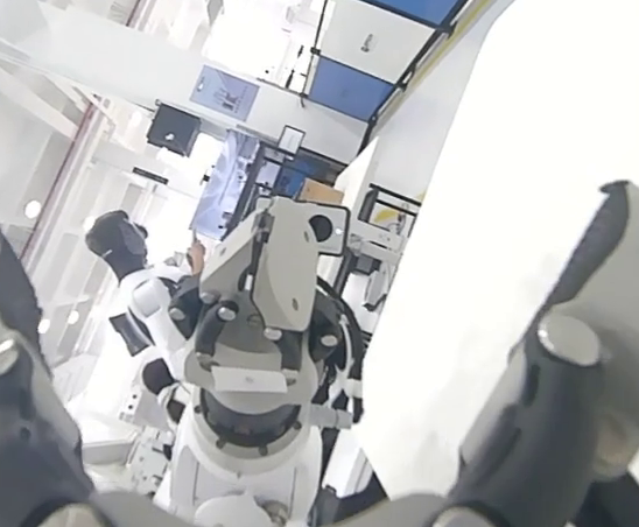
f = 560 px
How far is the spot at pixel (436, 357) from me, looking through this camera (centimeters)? About 51.5 centimeters from the camera.
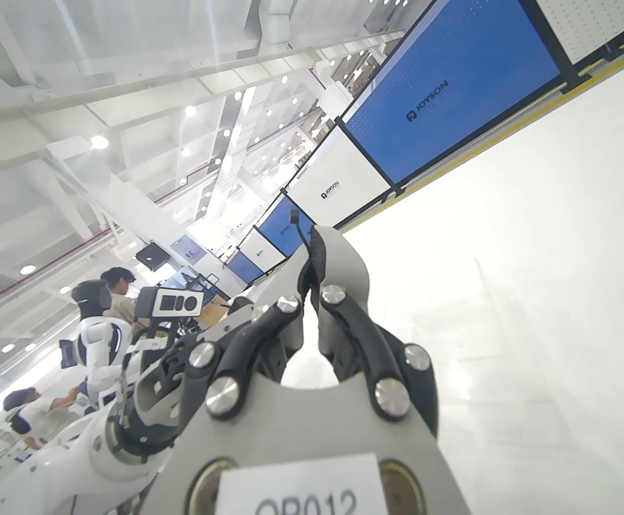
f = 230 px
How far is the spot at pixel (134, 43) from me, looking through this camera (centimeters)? About 421.1 centimeters from the camera.
